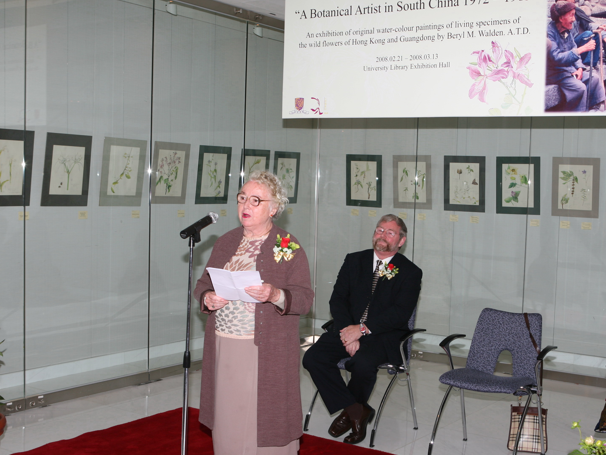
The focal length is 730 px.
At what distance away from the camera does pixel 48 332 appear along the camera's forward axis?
236 inches

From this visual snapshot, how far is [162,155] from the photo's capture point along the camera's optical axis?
683 centimetres

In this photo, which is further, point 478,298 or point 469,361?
point 478,298

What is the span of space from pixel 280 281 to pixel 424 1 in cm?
253

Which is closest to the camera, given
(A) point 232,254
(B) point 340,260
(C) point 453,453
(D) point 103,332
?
(A) point 232,254

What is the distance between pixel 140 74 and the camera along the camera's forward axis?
259 inches

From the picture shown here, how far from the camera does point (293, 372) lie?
3.62 m

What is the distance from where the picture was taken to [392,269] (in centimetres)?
544

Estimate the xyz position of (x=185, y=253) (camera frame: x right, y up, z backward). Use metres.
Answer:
(-1.11, -0.25, -7.07)

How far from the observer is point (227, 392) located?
139 inches

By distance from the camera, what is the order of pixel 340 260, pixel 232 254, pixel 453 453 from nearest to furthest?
pixel 232 254 → pixel 453 453 → pixel 340 260

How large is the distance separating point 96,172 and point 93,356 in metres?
1.55

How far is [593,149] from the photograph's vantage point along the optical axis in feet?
21.8

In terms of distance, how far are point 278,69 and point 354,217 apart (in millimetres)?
1781

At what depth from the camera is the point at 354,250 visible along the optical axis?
26.0ft

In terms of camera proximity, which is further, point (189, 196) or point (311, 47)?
point (189, 196)

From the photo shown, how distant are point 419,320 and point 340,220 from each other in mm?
1408

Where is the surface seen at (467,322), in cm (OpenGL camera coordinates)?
(167, -96, -732)

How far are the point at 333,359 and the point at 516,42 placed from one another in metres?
2.52

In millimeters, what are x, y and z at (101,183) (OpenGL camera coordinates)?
(-1682, 367, -6320)

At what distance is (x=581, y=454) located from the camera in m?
2.20

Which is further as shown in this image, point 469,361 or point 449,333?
point 449,333

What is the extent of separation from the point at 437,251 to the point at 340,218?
3.85 feet
